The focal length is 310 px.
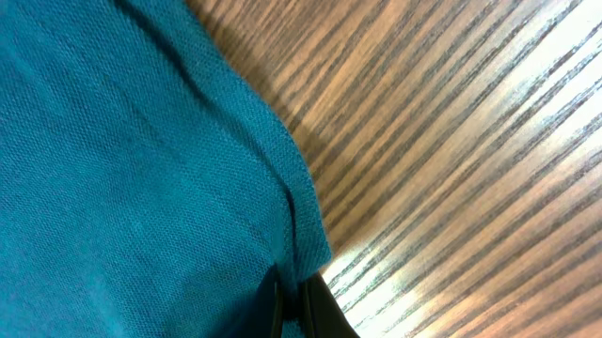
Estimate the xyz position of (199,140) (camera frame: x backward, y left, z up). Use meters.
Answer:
(-0.086, 0.028, 0.008)

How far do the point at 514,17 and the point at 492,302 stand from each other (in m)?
0.082

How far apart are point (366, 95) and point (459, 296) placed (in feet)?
0.229

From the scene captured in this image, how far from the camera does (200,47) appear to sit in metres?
0.079

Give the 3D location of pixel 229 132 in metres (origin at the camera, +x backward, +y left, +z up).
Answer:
(-0.085, 0.019, 0.010)

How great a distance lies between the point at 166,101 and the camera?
8.4cm

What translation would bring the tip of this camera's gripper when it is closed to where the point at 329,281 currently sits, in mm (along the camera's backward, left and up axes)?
(-5, -10, -2)

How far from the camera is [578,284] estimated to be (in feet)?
0.290

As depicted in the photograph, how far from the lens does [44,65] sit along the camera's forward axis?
0.084 meters

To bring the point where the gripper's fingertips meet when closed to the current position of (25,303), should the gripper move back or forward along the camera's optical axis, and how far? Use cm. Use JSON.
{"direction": "forward", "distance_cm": 2.5}

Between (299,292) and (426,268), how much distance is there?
4.0 centimetres

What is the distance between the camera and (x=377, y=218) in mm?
90

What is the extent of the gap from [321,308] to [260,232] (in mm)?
34

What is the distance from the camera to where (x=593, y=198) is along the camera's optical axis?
0.263ft

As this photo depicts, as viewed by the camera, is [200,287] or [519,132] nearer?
[519,132]

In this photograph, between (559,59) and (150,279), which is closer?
(559,59)

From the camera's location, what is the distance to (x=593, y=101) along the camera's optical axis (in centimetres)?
7.3

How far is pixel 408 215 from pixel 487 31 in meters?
0.051

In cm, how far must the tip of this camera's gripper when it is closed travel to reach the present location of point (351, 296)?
2.0

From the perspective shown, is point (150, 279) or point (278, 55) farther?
point (150, 279)

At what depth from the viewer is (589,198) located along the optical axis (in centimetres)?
8.0

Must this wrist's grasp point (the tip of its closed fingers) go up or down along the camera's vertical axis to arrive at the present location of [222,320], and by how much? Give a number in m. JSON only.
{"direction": "down", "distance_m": 0.019}

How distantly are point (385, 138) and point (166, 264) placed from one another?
81 millimetres

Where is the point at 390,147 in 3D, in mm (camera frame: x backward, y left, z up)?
(-83, -25, 5)

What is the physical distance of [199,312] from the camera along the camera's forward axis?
0.107 meters
